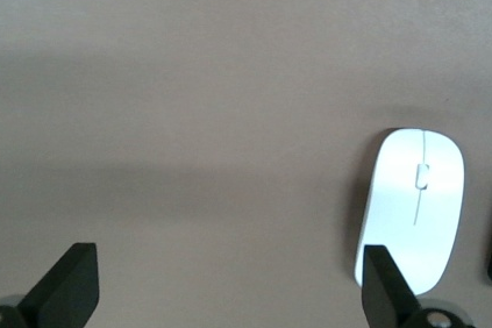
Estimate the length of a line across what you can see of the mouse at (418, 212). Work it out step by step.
Physical span ≈ 5.8 cm
Opposite edges: (367, 202), (458, 221)
Span in the image = sqrt((458 - 367)^2 + (221 - 202)^2) = 93 px
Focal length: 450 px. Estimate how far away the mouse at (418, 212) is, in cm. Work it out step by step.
Distance = focal length * physical span / span in the image = 450 * 5.8 / 93 = 28.1 cm
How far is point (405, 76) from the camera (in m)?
0.286
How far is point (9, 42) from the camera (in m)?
0.281
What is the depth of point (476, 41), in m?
0.283
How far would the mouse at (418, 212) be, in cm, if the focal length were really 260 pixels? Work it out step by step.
Distance = focal length * physical span / span in the image = 260 * 5.8 / 93 = 16.2 cm
